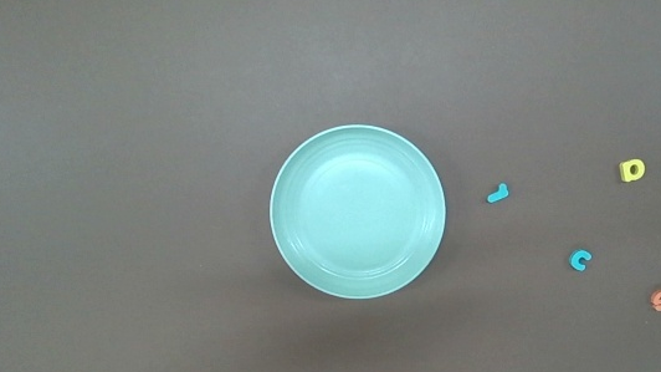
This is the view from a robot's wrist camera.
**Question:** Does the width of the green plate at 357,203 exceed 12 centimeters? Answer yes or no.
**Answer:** yes

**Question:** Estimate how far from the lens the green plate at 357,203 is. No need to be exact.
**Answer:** roughly 56 centimeters

